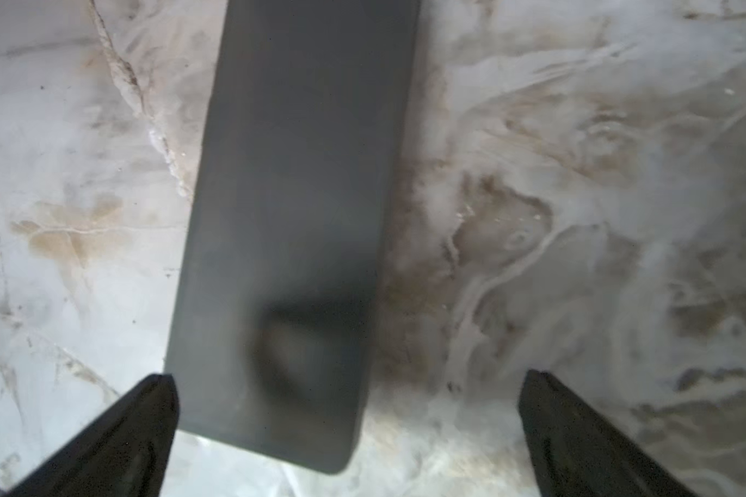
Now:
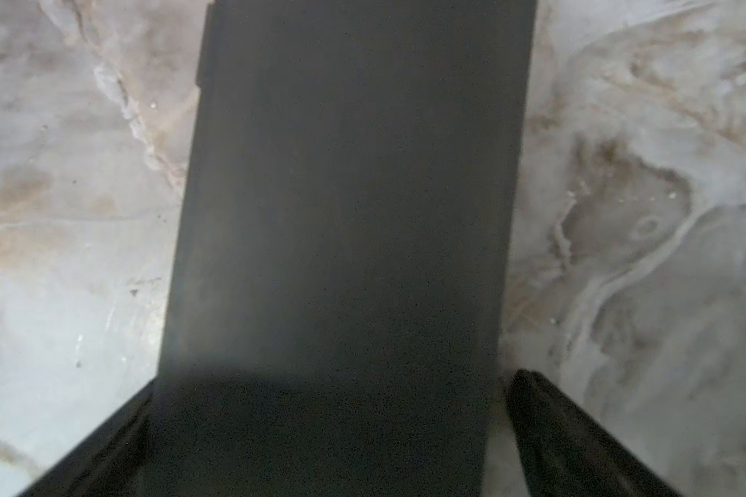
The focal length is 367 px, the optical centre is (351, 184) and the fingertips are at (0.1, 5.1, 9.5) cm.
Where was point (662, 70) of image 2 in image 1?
[530, 124]
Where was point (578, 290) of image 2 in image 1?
[463, 285]
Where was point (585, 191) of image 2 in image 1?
[470, 213]
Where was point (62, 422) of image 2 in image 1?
[123, 358]
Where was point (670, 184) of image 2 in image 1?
[535, 208]
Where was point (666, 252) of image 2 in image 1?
[532, 259]
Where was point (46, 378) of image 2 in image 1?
[115, 329]
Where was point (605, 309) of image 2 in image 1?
[484, 300]
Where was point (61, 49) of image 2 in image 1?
[131, 119]
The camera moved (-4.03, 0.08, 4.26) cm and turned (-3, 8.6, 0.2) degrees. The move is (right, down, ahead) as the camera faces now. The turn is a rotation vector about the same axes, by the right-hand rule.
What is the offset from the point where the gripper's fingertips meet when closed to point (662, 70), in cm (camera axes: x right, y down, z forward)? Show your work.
In image 1: (530, 124)
Lens distortion: small
Corrected for the turn = (530, 124) rotated by (3, -8.6, -0.2) degrees = (467, 108)
Disparity in x = 467 - 662 = -195 px
Pixels from centre = 467 - 351 = 116 px
Depth = (focal length * move right - pixels from centre * move ahead) / disparity = (367 * (-4.03) - 116 * 4.26) / (-195) = (-1479.01 - 494.16) / (-195) = -1973.17 / (-195) = 10.1 cm
Right of the camera ~ 8.6 cm
Down from the camera ~ -2.9 cm
Offset = (right, down, depth) - fingertips = (8.6, -2.9, 10.1) - (0.1, 5.1, 9.5) = (8.5, -8.0, 0.6) cm
If I closed now, would that point be between the fingertips? no
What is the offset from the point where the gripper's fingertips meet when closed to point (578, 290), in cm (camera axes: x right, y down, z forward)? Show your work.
In image 1: (463, 285)
Lens distortion: small
Corrected for the turn = (463, 285) rotated by (3, -8.6, -0.2) degrees = (404, 261)
Disparity in x = 404 - 578 = -174 px
Pixels from centre = 404 - 351 = 53 px
Depth = (focal length * move right - pixels from centre * move ahead) / disparity = (367 * (-4.03) - 53 * 4.26) / (-174) = (-1479.01 - 225.78) / (-174) = -1704.79 / (-174) = 9.8 cm
Right of the camera = (x - centre x) * depth / focal length = (578 - 351) * 9.8 / 367 = 6.1 cm
Down from the camera = (y - centre y) * depth / focal length = (290 - 184) * 9.8 / 367 = 2.8 cm
Offset = (right, down, depth) - fingertips = (6.1, 2.8, 9.8) - (0.1, 5.1, 9.5) = (6.0, -2.3, 0.3) cm
If I closed now, would that point be between the fingertips? no
